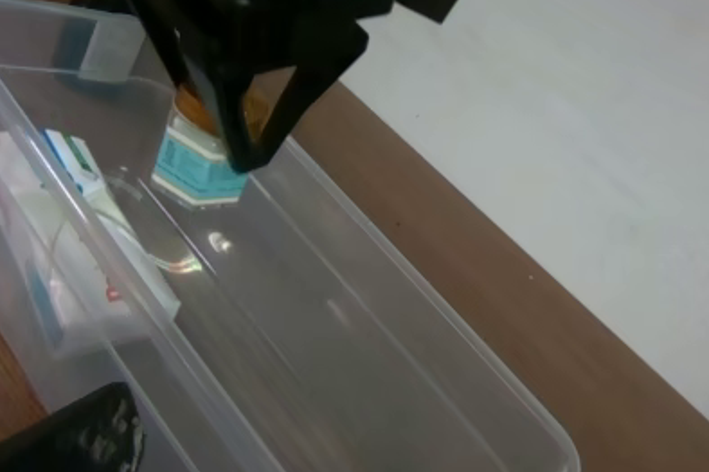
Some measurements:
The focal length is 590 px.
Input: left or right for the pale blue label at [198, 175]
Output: Left
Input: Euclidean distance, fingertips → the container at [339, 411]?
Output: 23.9 cm
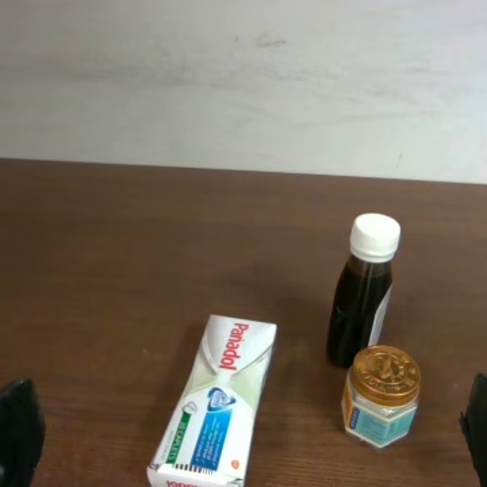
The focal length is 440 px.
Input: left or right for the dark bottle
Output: Right
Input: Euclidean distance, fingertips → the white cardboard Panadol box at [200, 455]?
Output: 16.3 cm
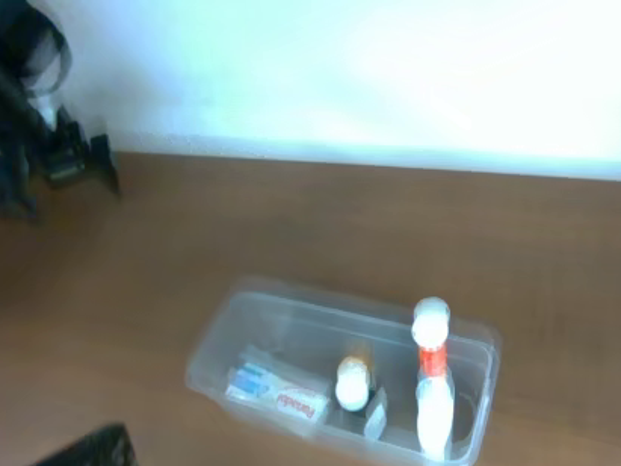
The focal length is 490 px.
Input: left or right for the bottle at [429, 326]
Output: Right
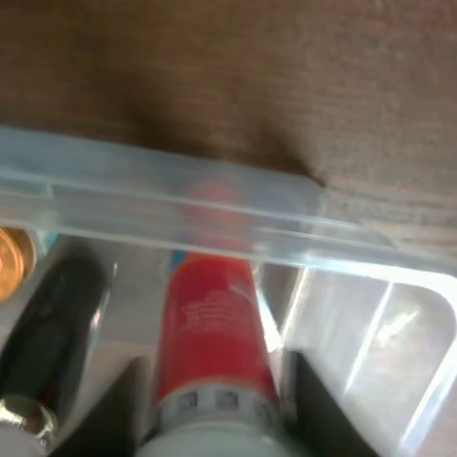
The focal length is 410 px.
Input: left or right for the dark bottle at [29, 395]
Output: Left
